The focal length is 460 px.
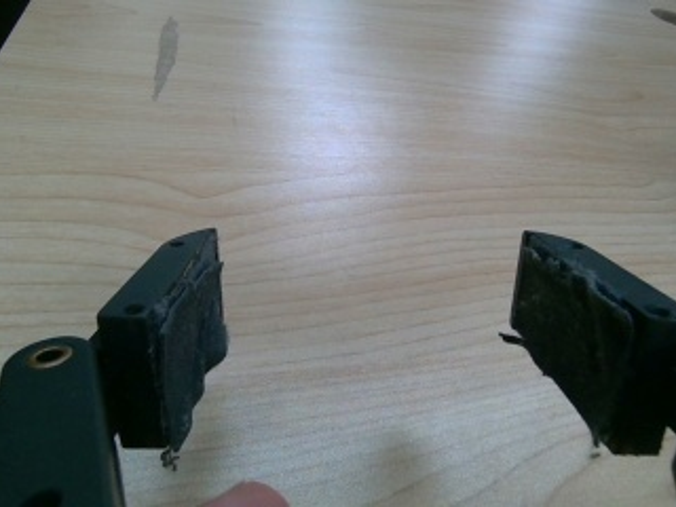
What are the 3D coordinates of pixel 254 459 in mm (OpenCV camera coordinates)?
(-20, 50, 111)

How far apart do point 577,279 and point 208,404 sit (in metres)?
0.091

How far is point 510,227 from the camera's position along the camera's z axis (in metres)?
0.190

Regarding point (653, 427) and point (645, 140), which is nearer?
point (653, 427)

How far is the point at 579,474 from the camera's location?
0.407 feet

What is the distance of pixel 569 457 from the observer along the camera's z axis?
0.416 ft

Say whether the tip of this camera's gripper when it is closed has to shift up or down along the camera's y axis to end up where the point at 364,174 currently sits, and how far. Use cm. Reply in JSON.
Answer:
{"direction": "up", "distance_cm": 3.6}

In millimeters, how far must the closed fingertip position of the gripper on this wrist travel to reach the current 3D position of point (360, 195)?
78

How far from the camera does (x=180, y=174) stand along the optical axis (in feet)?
0.569

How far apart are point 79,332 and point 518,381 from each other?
12.8 centimetres

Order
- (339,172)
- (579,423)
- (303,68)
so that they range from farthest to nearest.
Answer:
(303,68)
(339,172)
(579,423)

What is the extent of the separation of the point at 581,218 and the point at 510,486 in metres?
0.130

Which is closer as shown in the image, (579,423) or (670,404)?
(670,404)

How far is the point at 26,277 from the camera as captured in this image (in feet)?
0.430

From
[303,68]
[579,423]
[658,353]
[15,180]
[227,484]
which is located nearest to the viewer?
[658,353]

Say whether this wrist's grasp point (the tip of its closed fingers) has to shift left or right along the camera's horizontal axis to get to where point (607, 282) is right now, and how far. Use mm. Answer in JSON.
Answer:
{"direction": "right", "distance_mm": 38}

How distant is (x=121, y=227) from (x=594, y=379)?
0.458ft

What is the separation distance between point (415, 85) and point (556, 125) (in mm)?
82

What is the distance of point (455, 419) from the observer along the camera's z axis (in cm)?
12.8

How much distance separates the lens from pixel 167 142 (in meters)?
0.185

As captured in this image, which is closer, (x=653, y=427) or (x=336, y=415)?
(x=653, y=427)

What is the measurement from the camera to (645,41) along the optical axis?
397mm

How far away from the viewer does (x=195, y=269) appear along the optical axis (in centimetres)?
8.1

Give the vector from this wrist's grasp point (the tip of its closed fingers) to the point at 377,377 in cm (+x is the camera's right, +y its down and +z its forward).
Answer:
(0.5, 3.4, 2.1)

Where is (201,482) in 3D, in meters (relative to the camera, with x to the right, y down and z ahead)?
(-0.032, 0.053, 0.105)

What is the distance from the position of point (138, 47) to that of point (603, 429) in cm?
25.3

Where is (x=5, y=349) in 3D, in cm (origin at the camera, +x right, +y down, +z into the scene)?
(-8.7, 2.5, 11.6)
